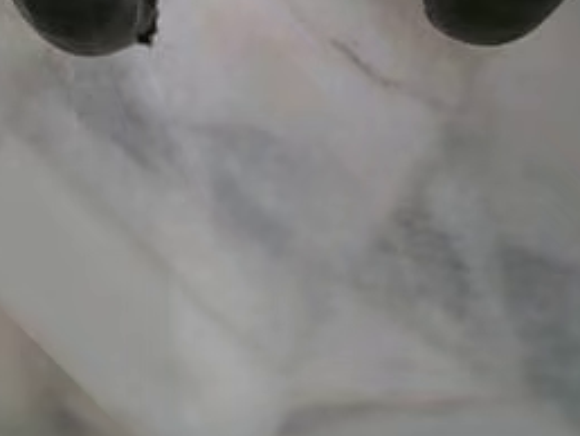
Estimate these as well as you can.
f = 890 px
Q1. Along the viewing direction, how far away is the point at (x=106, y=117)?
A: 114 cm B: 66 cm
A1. B

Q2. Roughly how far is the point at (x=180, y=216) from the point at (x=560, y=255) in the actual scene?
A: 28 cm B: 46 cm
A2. A

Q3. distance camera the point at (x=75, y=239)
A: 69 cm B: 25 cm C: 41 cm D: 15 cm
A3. A

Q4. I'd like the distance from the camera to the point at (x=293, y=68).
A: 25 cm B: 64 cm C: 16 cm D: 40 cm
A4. B

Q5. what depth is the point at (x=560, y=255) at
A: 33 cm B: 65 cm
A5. B

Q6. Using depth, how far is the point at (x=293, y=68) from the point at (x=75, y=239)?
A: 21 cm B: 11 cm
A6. A

